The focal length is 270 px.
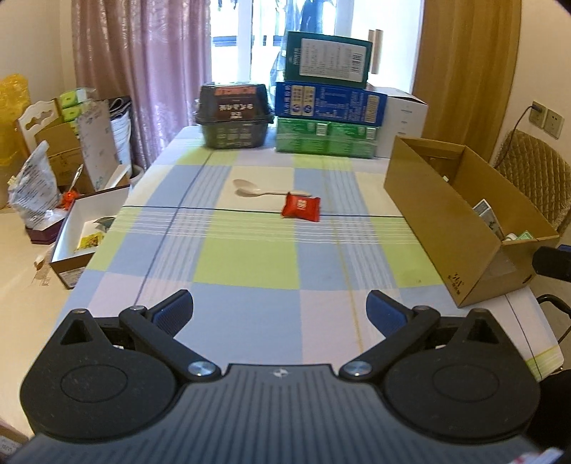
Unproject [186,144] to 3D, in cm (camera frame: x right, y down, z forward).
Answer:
(-26.5, -23.5, 69.6)

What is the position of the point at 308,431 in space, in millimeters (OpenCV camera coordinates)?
(6, 40, 41)

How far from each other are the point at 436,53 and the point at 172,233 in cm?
93.7

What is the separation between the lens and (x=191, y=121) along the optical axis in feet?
5.078

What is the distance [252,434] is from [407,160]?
0.514 m

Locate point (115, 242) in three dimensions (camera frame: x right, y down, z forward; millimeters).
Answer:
(-284, 24, 396)

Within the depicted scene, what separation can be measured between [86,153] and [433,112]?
140.6cm

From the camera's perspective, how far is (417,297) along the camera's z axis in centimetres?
34.1

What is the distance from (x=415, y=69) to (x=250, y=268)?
2.663ft

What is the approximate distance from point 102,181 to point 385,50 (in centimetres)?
142.4

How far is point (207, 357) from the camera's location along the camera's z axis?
0.265 m

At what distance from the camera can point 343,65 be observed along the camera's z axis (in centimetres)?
52.8

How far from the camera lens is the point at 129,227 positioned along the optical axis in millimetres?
428

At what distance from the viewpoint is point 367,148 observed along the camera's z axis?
66.1cm

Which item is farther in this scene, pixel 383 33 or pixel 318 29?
pixel 318 29

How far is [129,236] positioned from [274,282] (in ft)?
0.874

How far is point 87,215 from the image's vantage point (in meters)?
0.806

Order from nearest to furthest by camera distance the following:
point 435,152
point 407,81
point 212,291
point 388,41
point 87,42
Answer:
point 212,291, point 435,152, point 407,81, point 388,41, point 87,42

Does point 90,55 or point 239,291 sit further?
point 90,55

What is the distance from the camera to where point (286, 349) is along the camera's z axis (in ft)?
0.918

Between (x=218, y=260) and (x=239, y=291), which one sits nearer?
(x=239, y=291)

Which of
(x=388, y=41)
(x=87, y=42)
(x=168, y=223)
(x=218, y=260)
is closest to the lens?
(x=218, y=260)

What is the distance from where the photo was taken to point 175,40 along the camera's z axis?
3.962ft
